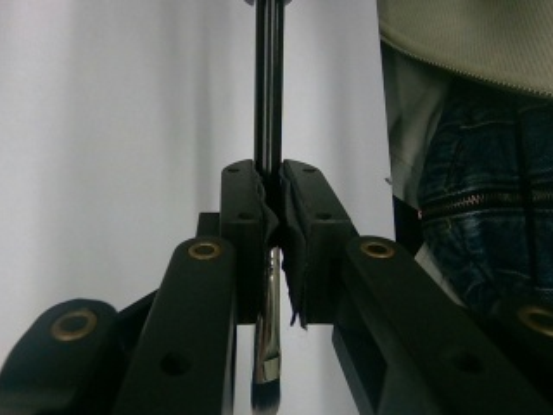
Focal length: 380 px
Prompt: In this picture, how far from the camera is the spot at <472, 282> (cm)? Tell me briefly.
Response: Estimated at 25.6 centimeters.

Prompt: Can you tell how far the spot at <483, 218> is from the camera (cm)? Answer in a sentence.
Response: That's 23.7 centimeters.

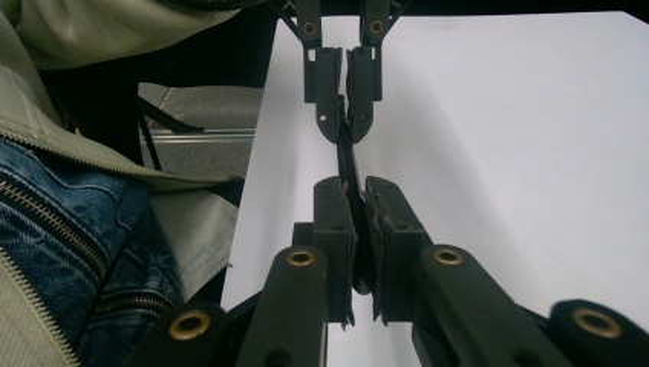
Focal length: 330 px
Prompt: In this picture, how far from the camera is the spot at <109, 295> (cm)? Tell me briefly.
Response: Estimated at 22.3 centimeters.

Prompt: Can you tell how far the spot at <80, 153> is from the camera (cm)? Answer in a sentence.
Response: That's 23.5 centimeters.

